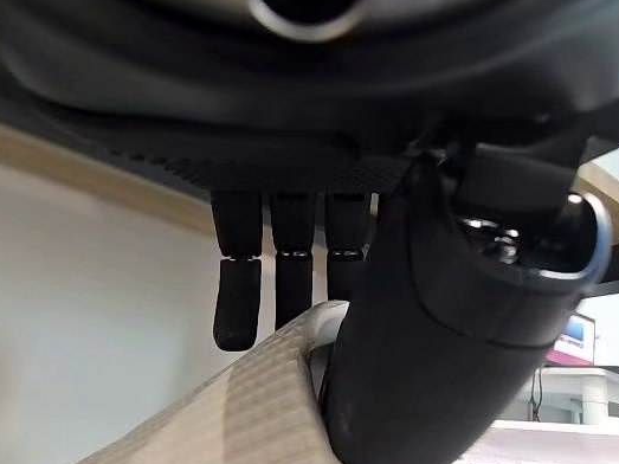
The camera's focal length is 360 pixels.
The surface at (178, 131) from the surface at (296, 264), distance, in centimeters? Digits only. 10.5
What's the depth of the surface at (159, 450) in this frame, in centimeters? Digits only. 8.7
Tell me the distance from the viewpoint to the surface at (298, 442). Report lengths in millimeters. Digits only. 74
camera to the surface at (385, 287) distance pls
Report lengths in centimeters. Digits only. 6.2
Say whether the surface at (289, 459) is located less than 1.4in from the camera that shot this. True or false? False
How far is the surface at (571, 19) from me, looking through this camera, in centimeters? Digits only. 4.2
